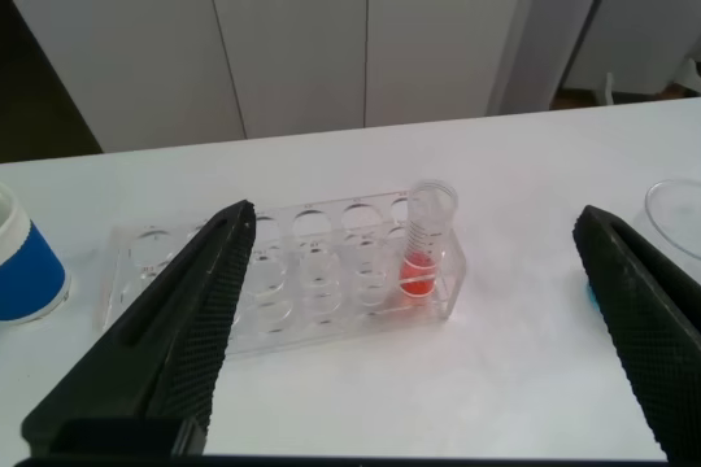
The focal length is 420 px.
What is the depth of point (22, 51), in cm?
192.7
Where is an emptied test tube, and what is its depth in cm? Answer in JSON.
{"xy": [432, 196], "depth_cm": 25.5}
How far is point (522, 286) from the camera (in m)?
0.362
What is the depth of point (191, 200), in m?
0.407
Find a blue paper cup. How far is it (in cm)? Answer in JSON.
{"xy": [17, 279], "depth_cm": 28.9}
